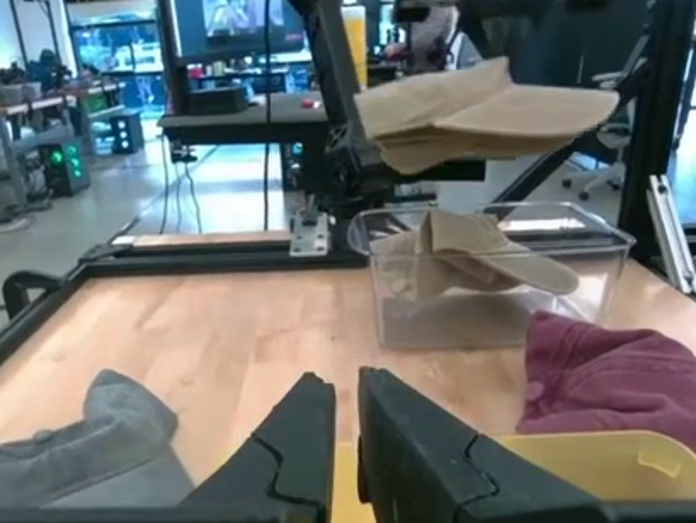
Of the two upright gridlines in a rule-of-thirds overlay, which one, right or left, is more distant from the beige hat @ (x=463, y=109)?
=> left
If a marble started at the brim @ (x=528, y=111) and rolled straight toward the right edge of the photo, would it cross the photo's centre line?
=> no
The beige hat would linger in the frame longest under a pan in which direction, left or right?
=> right
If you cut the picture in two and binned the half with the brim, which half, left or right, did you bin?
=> right
